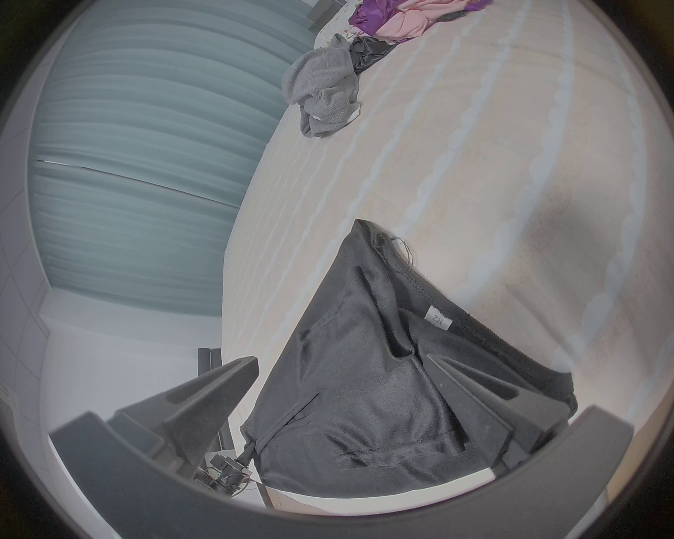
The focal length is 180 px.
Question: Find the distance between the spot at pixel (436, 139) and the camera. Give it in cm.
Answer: About 13.6 cm.

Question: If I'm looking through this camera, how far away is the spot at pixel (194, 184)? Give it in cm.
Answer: About 112.4 cm.

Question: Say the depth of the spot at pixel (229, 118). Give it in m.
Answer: About 0.933 m.

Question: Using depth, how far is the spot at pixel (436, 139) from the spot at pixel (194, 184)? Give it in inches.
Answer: About 65.3 in.

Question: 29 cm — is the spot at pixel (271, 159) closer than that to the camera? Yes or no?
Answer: No.

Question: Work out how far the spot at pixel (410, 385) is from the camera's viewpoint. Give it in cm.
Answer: About 11.1 cm.

